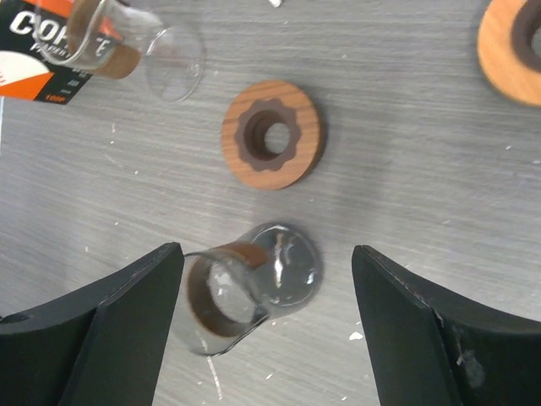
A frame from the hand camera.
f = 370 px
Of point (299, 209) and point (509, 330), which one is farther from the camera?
Point (299, 209).
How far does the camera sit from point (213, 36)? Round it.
38 centimetres.
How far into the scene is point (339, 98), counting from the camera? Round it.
33 centimetres.
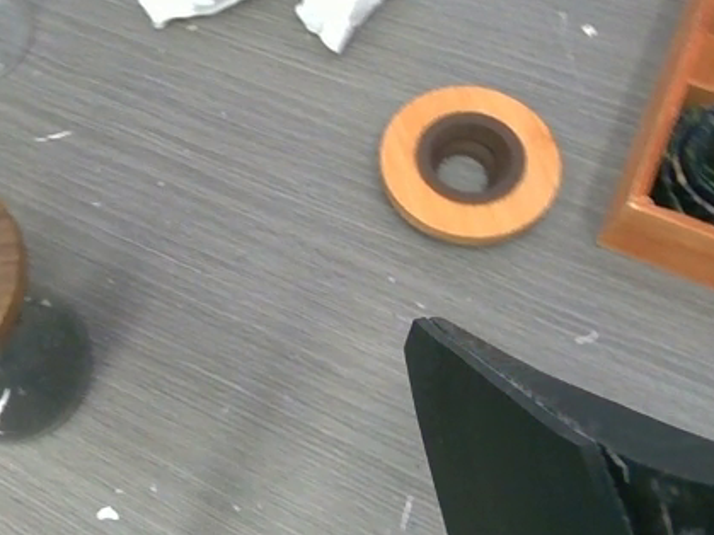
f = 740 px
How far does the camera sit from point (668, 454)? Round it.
9 centimetres.
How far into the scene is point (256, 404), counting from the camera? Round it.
40 centimetres.
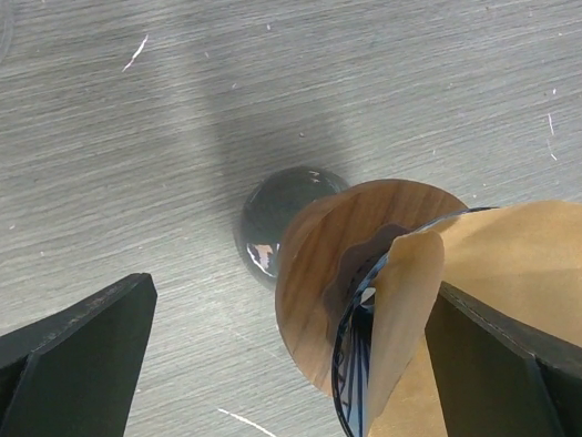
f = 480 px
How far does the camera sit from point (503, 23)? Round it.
35 centimetres.
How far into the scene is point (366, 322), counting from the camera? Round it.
17 centimetres.
